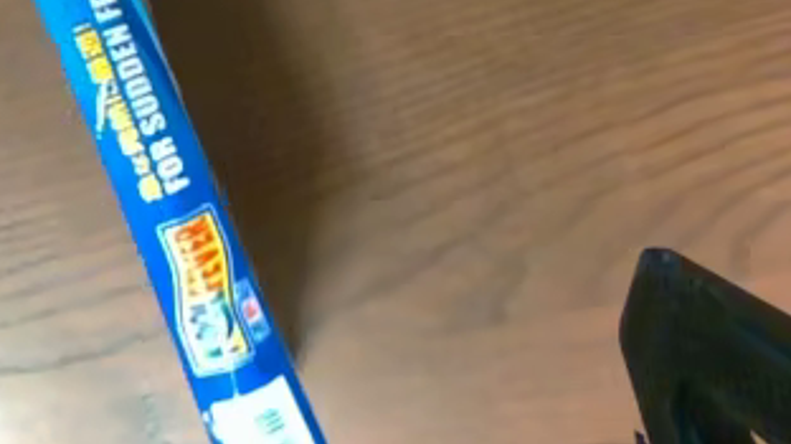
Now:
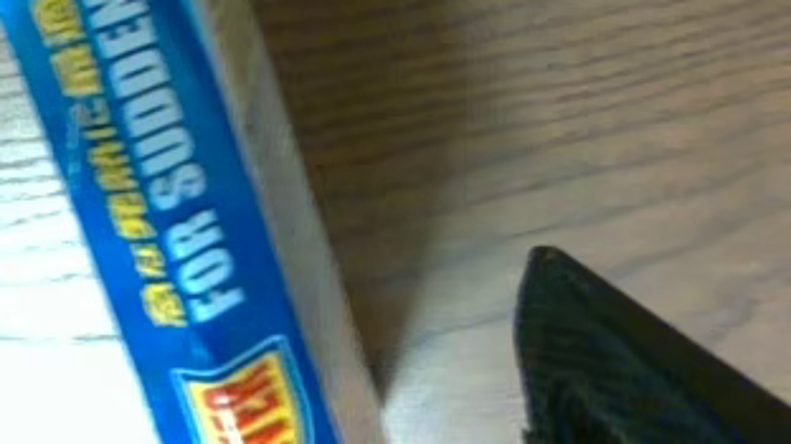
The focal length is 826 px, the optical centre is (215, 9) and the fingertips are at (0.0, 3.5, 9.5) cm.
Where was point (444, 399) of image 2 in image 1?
[334, 366]
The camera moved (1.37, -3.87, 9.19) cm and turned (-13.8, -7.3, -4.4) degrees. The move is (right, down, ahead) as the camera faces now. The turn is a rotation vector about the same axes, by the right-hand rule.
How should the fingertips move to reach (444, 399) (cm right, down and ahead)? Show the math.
In image 1: (334, 366)
Lens distortion: small
Corrected for the turn = (334, 366) rotated by (13.8, 7.3, 4.4) degrees = (412, 165)
Disparity in y = 165 - 399 = -234 px
Pixels from centre = 165 - 9 = 156 px
Depth = (focal length · move down - pixels from centre · move ahead) / disparity = (826 · (-3.87) - 156 · 9.19) / (-234) = (-3196.62 - 1433.64) / (-234) = -4630.26 / (-234) = 19.8 cm
Right of the camera = (x - centre x) · depth / focal length = (444 - 215) · 19.8 / 826 = 5.5 cm
Down from the camera = (y - centre y) · depth / focal length = (399 - 9) · 19.8 / 826 = 9.3 cm
From the fingertips = (right, down, depth) - fingertips = (5.5, 9.3, 19.8) - (0.0, 3.5, 9.5) = (5.5, 5.8, 10.3) cm
Is that point where the fingertips would close? no
